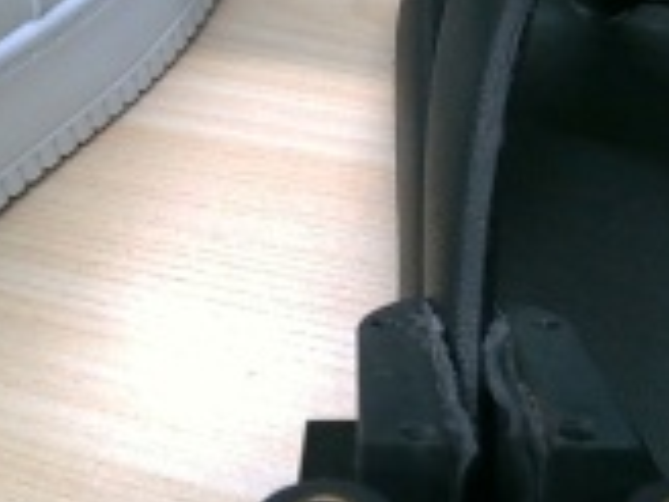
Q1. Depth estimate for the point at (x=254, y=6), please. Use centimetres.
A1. 24.1 centimetres.

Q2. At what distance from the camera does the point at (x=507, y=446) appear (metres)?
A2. 0.080 metres.

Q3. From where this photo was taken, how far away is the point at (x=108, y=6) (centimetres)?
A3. 20.2 centimetres.

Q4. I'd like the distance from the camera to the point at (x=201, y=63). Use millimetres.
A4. 226 millimetres.

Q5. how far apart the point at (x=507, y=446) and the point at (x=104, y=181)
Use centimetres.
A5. 14.3 centimetres.

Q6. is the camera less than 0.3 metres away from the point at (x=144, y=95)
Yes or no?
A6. Yes.

